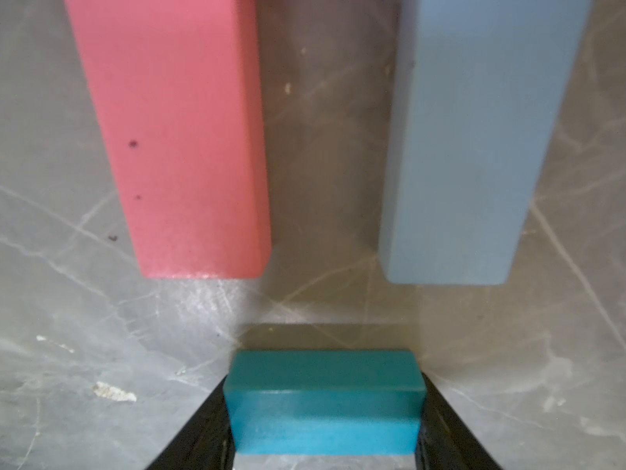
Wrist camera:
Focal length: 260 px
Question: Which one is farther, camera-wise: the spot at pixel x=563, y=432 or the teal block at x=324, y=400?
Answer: The spot at pixel x=563, y=432

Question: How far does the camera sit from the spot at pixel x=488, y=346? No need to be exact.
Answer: 3 inches

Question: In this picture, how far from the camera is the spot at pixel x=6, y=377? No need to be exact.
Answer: 4 inches

